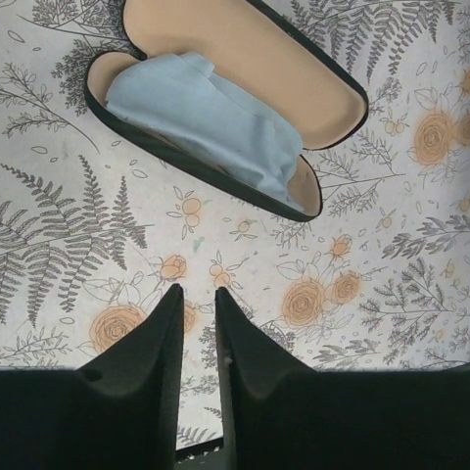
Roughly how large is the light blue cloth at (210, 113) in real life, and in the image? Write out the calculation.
Actual span ≈ 12.2 cm
Opposite edges: (126, 69), (296, 158)
Span in the image = √((296 − 126)² + (158 − 69)²) = 192 px
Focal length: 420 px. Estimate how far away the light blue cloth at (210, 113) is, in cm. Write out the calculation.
Depth = focal length × actual span / span in the image = 420 × 12.2 / 192 = 26.7 cm
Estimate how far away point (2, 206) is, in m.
0.24
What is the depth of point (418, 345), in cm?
40.5
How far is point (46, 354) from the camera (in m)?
0.27
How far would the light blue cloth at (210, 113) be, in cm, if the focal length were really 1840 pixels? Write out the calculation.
Depth = focal length × actual span / span in the image = 1840 × 12.2 / 192 = 116.9 cm
